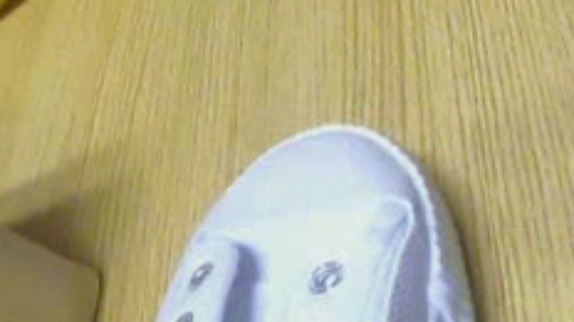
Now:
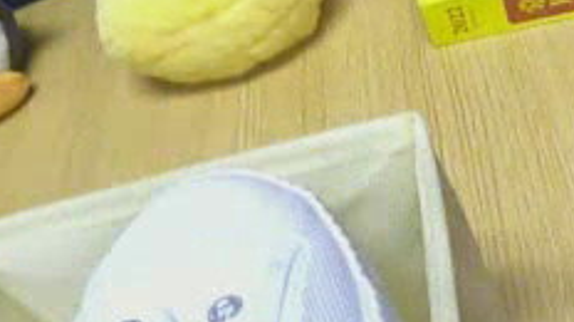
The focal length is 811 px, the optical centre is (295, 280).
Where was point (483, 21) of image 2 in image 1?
out of view
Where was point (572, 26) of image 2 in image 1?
out of view
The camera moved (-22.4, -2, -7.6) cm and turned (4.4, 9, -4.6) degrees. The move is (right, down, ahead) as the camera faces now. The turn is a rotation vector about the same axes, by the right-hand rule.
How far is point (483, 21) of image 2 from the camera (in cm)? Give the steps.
Match in image 1: out of view, so can't triangulate
Depth by eye ≈ 47.4 cm
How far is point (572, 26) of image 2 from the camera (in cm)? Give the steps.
Match in image 1: out of view, so can't triangulate
Depth by eye ≈ 46.4 cm
